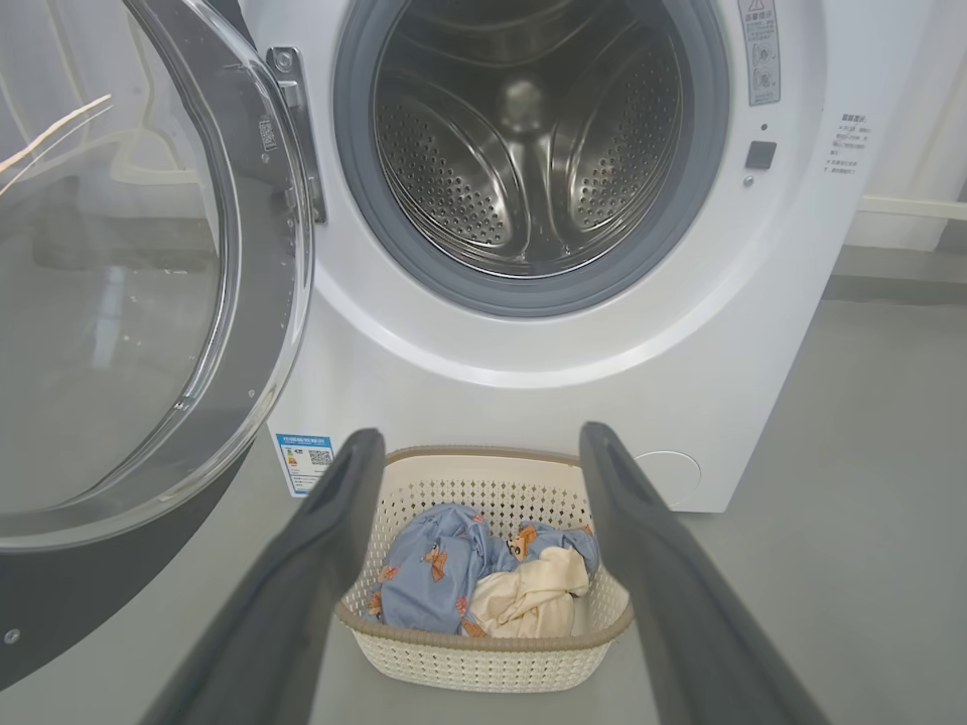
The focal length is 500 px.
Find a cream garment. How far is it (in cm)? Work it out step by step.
Pixel: (520, 607)
Endpoints: (474, 592), (585, 592)
Size in the image = 585 − 474 = 111 px
Actual size ≈ 11.3 cm
Depth = focal length × actual size ÷ size in the image = 500 × 11.3 ÷ 111 = 50.9 cm
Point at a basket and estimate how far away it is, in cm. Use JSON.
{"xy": [516, 484], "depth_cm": 58.3}
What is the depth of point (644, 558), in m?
0.075
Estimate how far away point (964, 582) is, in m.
0.575
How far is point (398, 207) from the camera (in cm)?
46.0
